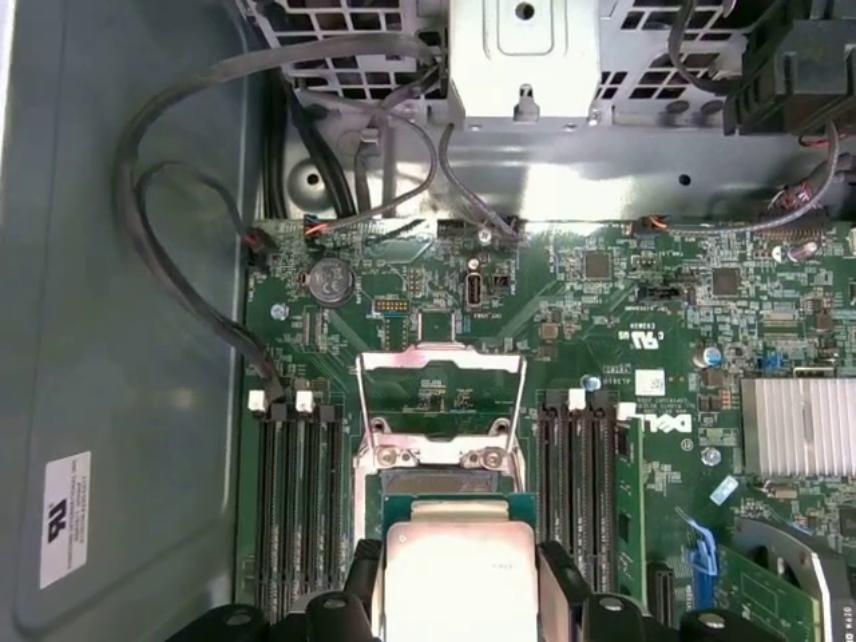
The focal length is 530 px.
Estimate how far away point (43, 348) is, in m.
0.12
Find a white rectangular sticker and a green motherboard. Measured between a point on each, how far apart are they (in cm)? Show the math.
White rectangular sticker: pixel (63, 508), depth ≈ 13.1 cm
Green motherboard: pixel (646, 324), depth ≈ 24.0 cm
Gap across the image ≈ 19.7 cm
Depth gap = 24.0 - 13.1 = 10.9 cm
Straight-line distance = √(gap across the image² + depth gap²) = √(19.7² + 10.9²) = 22.5 cm
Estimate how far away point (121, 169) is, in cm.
14.8
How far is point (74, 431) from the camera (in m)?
0.13
